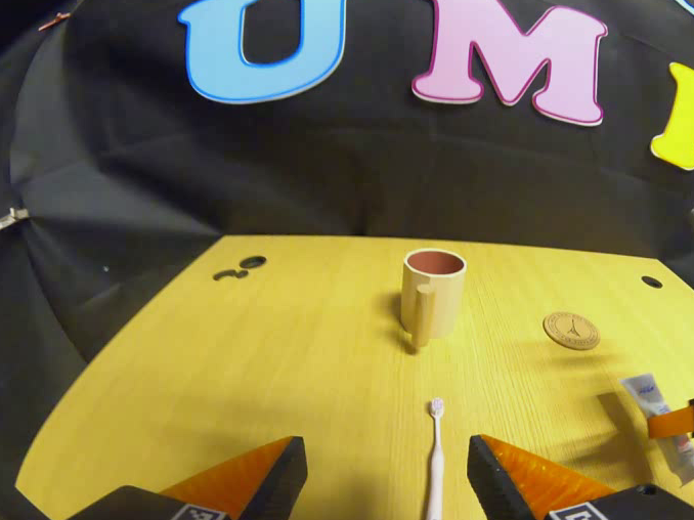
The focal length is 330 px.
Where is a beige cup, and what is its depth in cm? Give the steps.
Pixel: (431, 265)
Endpoints: (401, 296), (460, 300)
Size in the image = √((460 − 401)² + (300 − 296)²) = 59 px
Real size ≈ 7.3 cm
Depth = focal length × real size / size in the image = 330 × 7.3 / 59 = 40.8 cm
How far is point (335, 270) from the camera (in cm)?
57.2
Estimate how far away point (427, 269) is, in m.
0.441
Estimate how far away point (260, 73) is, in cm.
39.0
